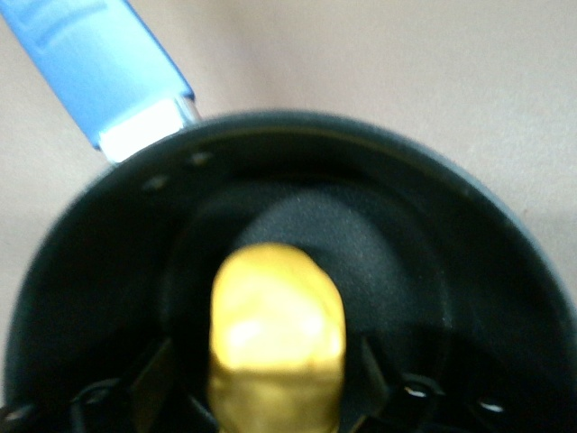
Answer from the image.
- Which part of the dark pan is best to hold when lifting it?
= Its blue handle
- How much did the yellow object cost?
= The photo can't show what it cost, so I can't tell.
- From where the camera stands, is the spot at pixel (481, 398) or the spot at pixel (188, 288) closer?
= spot at pixel (481, 398)
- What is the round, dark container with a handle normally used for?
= It is normally used for cooking food on a stove.
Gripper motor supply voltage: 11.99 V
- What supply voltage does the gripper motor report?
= 11.99 V
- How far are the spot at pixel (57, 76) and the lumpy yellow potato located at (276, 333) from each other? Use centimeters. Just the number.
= 11.5
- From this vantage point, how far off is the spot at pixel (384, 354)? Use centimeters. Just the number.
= 13.4
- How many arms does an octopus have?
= Eight arms
